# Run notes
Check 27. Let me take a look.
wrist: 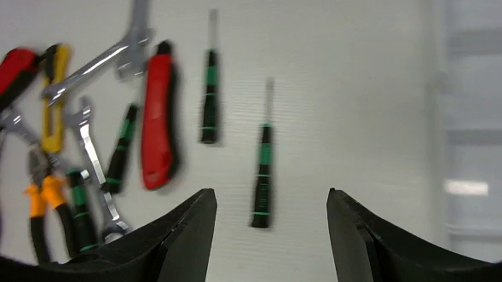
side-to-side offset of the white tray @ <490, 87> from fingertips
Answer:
18.6 centimetres right.
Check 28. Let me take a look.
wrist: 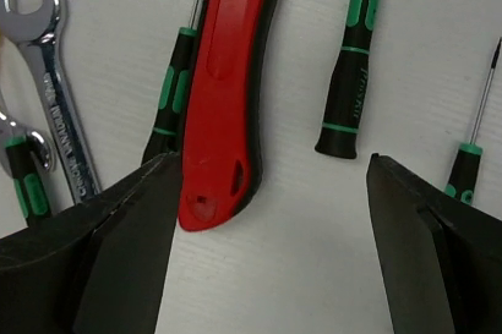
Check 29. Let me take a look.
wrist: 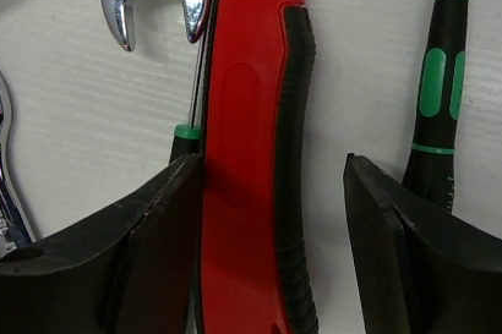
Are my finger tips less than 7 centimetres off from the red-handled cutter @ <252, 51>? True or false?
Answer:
True.
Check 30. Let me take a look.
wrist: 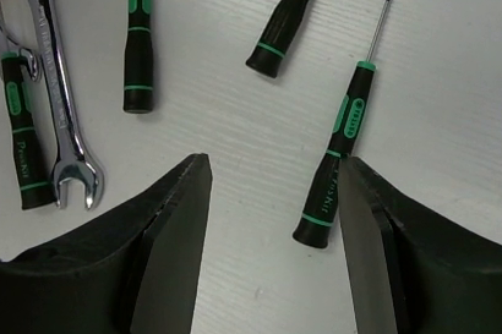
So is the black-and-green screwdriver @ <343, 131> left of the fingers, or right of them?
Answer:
Right.
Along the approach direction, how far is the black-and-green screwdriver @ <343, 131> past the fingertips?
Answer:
6.6 centimetres.
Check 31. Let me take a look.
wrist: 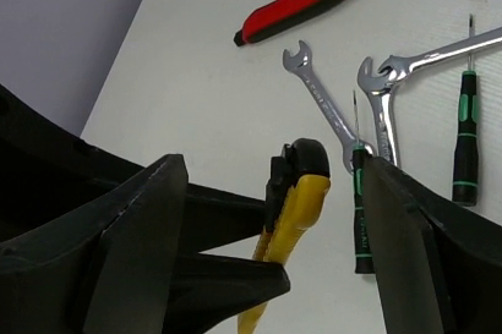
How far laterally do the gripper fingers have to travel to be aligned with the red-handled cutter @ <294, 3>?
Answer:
2.0 centimetres right.
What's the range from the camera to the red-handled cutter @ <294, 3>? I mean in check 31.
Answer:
47.0 centimetres.
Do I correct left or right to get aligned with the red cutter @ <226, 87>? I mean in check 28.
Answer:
Left.
